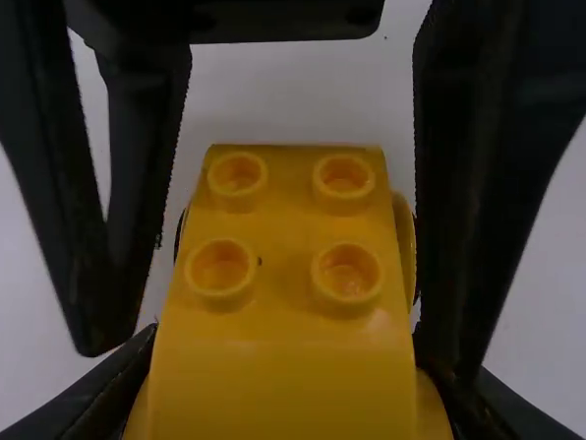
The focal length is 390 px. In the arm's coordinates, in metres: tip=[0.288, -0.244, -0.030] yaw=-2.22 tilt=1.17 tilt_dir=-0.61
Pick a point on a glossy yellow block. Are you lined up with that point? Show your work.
Glossy yellow block: at (283, 342)
Going straight down, the gripper lands at: (281, 346)
Offset right in the image ≈ 0.004 m
Offset up in the image ≈ -0.016 m
Image right, in the arm's axes = (cos(yaw), sin(yaw)) = (cos(-2.22), sin(-2.22)) = (-0.605, -0.797)
Image up, in the arm's axes = (-sin(yaw), cos(yaw)) = (0.797, -0.605)
Move = offset right * image right + offset up * image up = 0.004 * (-0.605, -0.797) + (-0.016) * (0.797, -0.605) = (-0.015, 0.006) m
New position = tip + move = (0.288, -0.244) + (-0.015, 0.006) = (0.273, -0.238) m
Distance to move = sqrt((-0.015)^2 + 0.006^2) = 0.016 m
Lined up (within 0.02 m)? 0.016 < 0.02, so yes
